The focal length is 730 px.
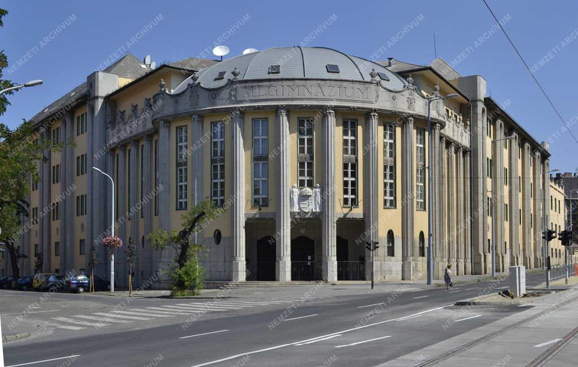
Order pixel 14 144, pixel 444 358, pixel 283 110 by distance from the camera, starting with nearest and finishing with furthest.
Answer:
pixel 444 358 → pixel 14 144 → pixel 283 110

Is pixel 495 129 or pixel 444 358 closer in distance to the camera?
pixel 444 358

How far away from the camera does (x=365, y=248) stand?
5034cm

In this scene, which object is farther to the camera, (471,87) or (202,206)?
(471,87)

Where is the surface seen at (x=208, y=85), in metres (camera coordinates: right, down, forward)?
(-5.84, -7.08, 52.72)

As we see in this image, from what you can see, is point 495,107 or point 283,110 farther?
point 495,107

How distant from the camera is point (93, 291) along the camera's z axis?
156 feet

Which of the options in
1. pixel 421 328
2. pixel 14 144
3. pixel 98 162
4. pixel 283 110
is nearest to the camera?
pixel 421 328

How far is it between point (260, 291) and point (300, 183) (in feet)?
33.3

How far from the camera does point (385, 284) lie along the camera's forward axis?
45.3m

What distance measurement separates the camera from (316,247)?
51.4m

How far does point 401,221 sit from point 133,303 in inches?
921

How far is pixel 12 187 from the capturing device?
28906 mm

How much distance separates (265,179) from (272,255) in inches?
234

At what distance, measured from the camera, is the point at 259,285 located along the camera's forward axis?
150ft

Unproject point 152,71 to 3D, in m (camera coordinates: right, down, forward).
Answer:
(-10.88, -8.92, 58.34)

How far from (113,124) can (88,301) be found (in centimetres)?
3423

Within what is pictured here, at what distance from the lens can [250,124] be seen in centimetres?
4953

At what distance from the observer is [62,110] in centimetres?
7431

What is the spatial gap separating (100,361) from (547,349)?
309 inches

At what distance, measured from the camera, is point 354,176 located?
49.9 meters

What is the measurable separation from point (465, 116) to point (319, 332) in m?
55.9

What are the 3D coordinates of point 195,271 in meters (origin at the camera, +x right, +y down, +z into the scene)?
(-4.81, 4.51, 37.41)
